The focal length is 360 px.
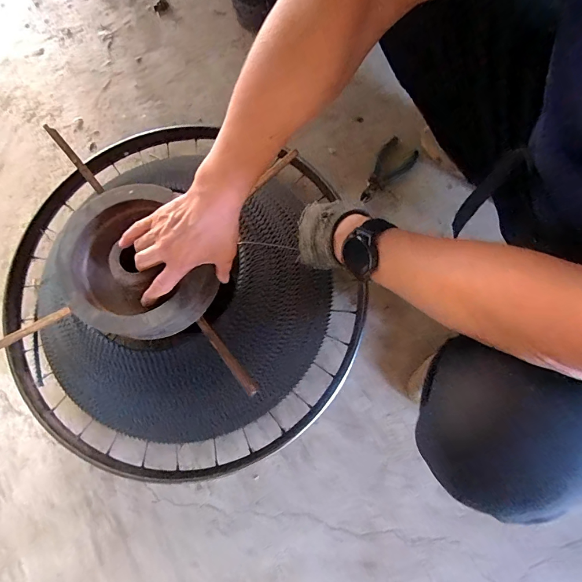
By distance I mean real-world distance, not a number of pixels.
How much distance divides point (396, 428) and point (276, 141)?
51.5 centimetres

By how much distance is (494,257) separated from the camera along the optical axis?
0.296 m

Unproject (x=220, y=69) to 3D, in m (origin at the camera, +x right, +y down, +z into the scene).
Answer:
(-0.161, -0.508, 0.831)

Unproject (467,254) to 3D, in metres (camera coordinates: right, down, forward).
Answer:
(0.150, -0.031, 0.309)

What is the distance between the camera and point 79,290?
45.1 centimetres

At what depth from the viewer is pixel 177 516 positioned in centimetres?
62.3

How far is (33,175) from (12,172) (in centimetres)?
4.7

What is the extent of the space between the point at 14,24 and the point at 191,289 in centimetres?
94.6

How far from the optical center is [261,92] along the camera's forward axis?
32.9cm

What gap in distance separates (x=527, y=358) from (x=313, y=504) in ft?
1.587

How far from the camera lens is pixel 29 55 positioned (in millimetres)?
861

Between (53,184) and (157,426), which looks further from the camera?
(53,184)

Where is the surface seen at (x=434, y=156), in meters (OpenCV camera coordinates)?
(0.290, -0.272, 0.734)

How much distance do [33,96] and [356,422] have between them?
99.3cm

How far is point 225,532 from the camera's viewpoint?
24.20 inches

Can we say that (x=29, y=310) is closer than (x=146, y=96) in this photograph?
Yes

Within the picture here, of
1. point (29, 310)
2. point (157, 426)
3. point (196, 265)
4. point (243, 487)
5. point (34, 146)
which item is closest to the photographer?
point (196, 265)

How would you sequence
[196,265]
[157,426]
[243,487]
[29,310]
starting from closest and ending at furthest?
[196,265]
[157,426]
[243,487]
[29,310]

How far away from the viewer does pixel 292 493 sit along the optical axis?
625 mm

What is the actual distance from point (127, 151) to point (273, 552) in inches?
31.04

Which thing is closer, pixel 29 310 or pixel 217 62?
pixel 29 310

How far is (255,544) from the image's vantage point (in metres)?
0.606

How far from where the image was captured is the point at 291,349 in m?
0.564
